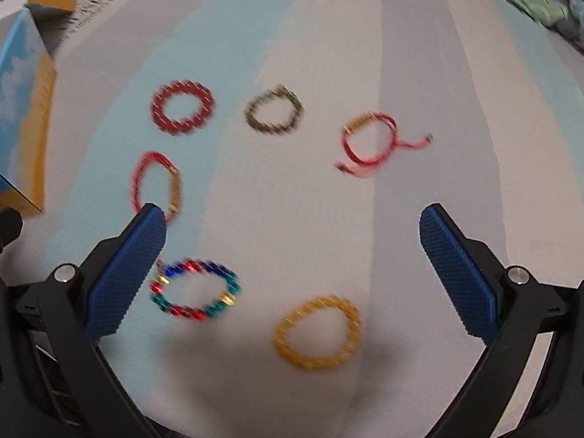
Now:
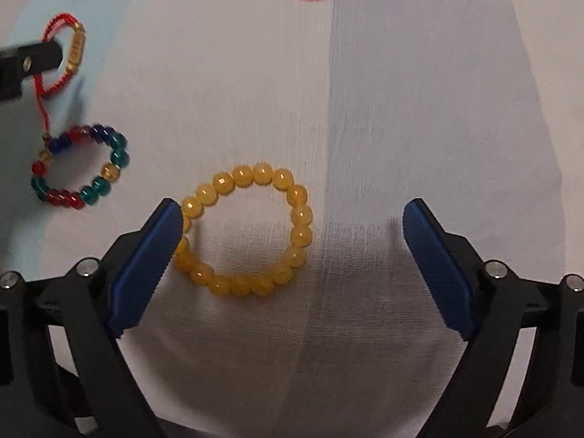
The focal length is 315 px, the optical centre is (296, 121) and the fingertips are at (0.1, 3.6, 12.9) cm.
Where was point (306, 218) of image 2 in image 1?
[358, 326]
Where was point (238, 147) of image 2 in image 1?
[316, 283]
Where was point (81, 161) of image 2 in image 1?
[199, 287]
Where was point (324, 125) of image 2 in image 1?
[369, 271]
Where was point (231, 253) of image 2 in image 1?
[311, 345]
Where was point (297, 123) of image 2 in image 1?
[353, 270]
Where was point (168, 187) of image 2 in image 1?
[271, 308]
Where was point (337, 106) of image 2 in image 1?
[376, 259]
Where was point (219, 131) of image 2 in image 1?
[303, 274]
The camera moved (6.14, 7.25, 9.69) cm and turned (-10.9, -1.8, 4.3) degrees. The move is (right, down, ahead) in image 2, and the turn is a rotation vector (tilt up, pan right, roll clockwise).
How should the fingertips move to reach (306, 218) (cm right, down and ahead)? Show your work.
Match in image 1: (358, 326)
Lens distortion: too large to triangulate
Estimated depth ≈ 13.9 cm
Right of the camera = (x - centre x) · depth / focal length = (306 - 296) · 13.9 / 315 = 0.4 cm
Down from the camera = (y - centre y) · depth / focal length = (218 - 121) · 13.9 / 315 = 4.3 cm
From the fingertips = (right, down, depth) - fingertips = (0.4, 4.3, 13.9) - (0.1, 3.6, 12.9) = (0.3, 0.7, 1.0) cm
Would the fingertips close on that exact spot? maybe
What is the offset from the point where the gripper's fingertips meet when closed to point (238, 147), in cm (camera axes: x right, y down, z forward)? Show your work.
Match in image 1: (316, 283)
Lens distortion: large, but it has little effect on this depth
Without the rotation = (316, 283) rotated by (10.9, 1.8, -4.3) degrees = (333, 211)
Parallax in x = 333 - 238 = 95 px
Pixels from centre = 333 - 296 = 37 px
Depth = (focal length · move right - pixels from centre · move ahead) / parallax = (315 · 6.14 - 37 · 9.69) / 95 = (1934.1 - 358.53) / 95 = 1575.57 / 95 = 16.6 cm
Right of the camera = (x - centre x) · depth / focal length = (238 - 296) · 16.6 / 315 = -3.1 cm
Down from the camera = (y - centre y) · depth / focal length = (147 - 121) · 16.6 / 315 = 1.4 cm
From the fingertips = (right, down, depth) - fingertips = (-3.1, 1.4, 16.6) - (0.1, 3.6, 12.9) = (-3.2, -2.2, 3.7) cm
Would the fingertips close on that exact spot? no
